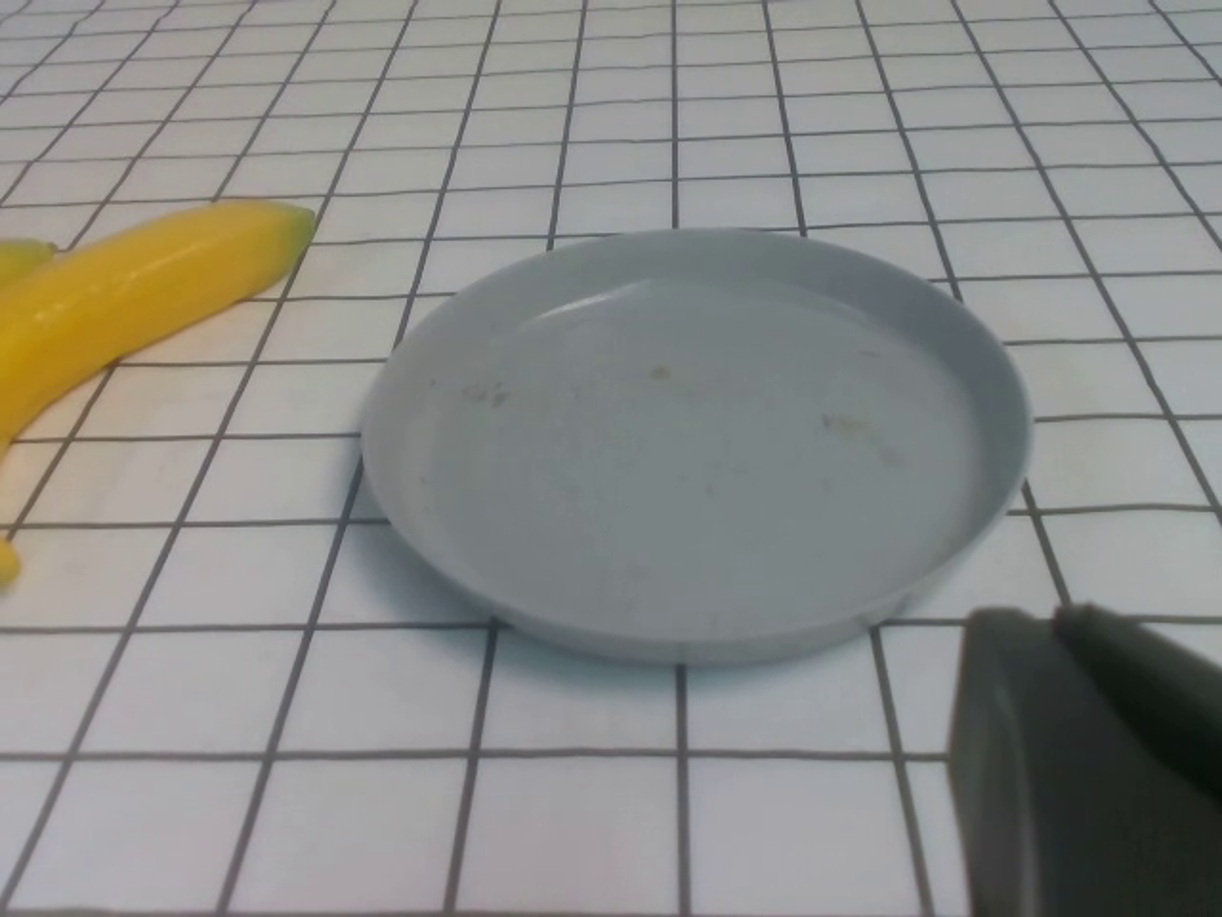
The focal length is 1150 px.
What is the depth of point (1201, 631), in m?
0.283
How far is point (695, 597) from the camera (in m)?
0.299
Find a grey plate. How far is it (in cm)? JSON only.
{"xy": [695, 440], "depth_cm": 34.5}
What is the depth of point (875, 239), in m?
0.429
